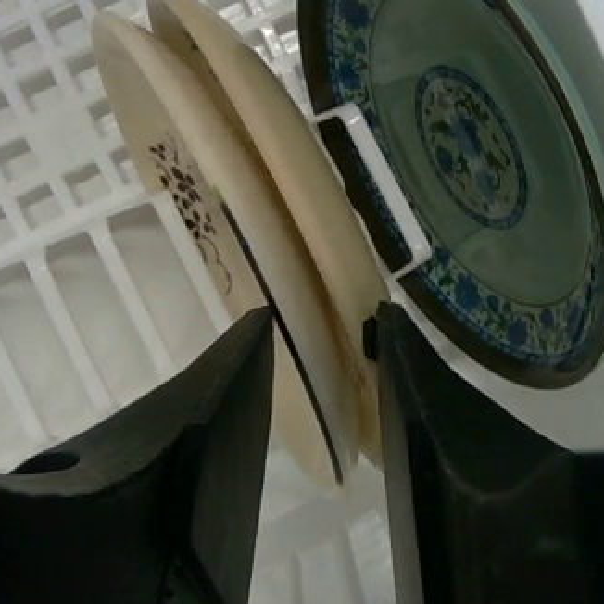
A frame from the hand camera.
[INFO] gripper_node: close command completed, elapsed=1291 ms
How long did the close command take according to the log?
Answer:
The close command took 1291 ms.
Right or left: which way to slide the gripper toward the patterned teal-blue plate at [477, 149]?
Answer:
right
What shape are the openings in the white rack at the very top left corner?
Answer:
Roughly square
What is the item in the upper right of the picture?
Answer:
A plate with blue floral decoration
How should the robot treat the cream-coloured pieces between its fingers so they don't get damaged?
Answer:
Grip gently and lift slowly
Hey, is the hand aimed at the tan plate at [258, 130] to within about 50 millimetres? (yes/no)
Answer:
yes
